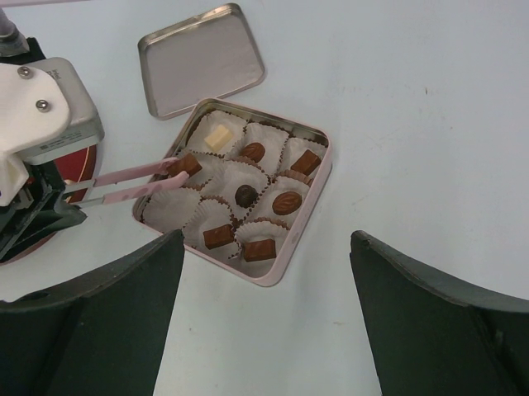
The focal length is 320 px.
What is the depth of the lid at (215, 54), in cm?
50.8
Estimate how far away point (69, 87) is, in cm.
15.4
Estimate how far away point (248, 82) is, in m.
0.47
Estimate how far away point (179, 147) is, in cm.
40.3
